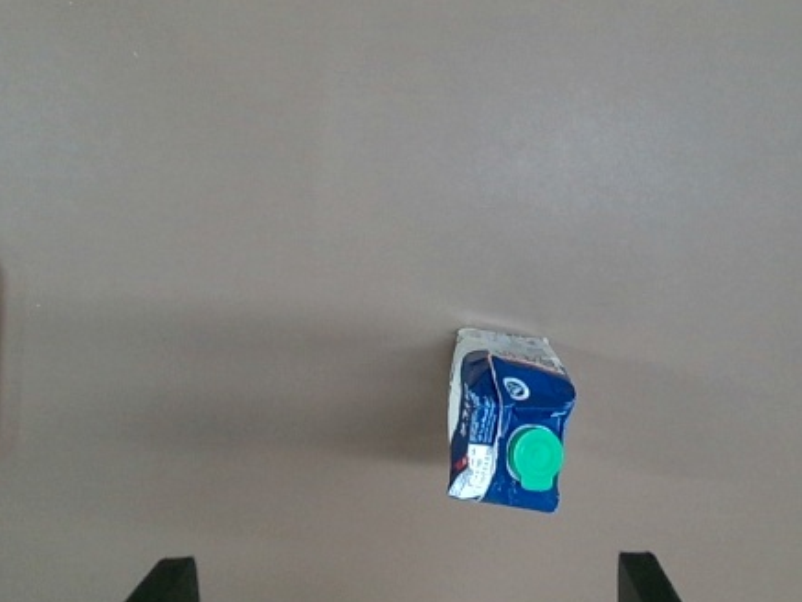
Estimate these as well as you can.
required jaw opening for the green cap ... 3 centimetres
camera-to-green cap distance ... 40 centimetres
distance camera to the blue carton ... 41 centimetres
